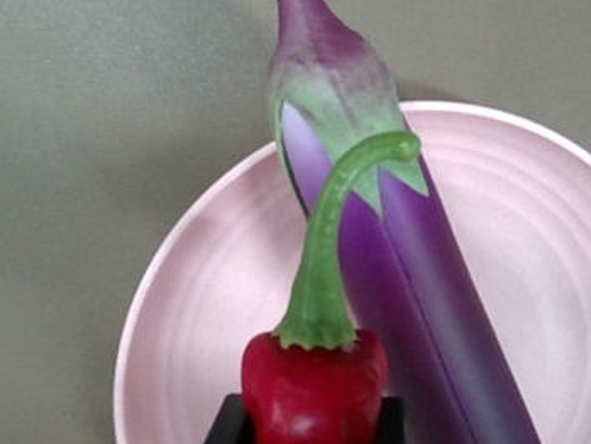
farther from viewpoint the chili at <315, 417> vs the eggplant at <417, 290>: The eggplant
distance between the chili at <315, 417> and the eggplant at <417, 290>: 5.9 centimetres
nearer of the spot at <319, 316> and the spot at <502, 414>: The spot at <319, 316>
